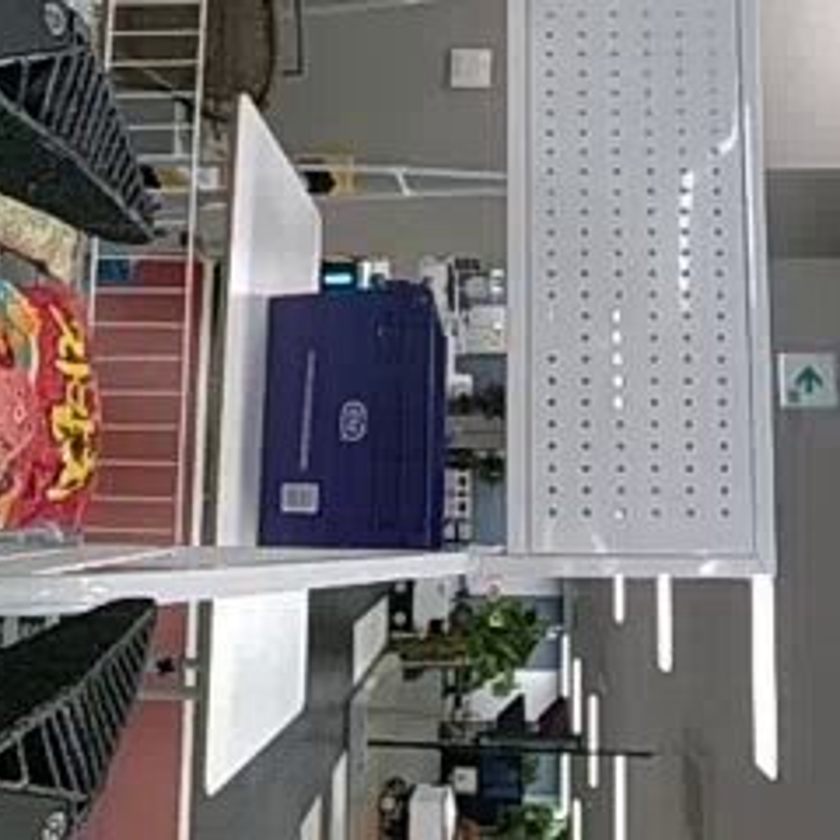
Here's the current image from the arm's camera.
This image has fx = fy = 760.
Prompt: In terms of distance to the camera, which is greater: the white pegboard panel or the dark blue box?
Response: the dark blue box

